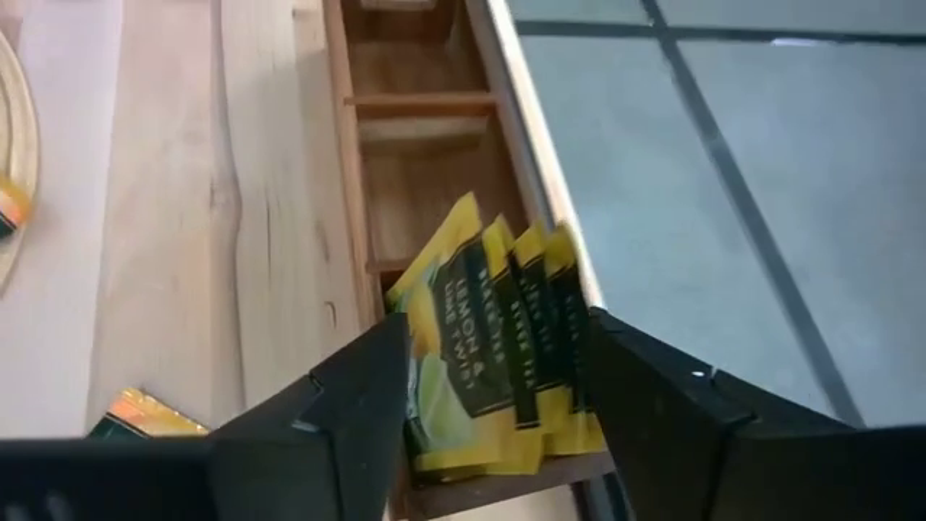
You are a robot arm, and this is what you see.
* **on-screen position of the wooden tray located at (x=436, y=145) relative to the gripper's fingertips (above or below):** above
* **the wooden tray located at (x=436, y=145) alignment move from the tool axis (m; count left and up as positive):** 0.023, 0.025
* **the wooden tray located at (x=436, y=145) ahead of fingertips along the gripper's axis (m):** 0.142
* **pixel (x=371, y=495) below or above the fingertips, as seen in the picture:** below
